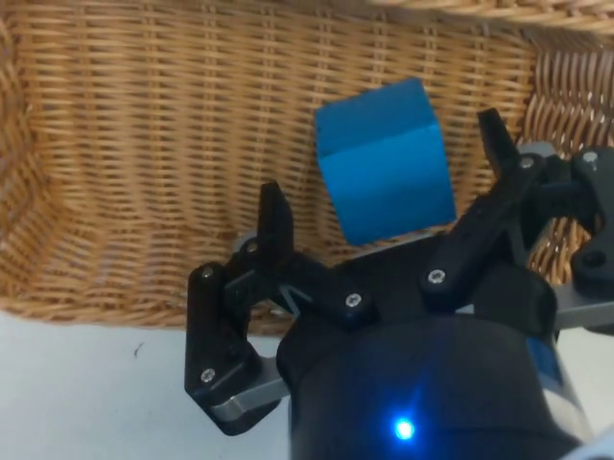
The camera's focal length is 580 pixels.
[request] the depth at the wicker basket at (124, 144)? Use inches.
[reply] 11 inches
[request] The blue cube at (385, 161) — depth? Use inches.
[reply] 9 inches
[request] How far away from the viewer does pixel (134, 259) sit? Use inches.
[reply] 13 inches
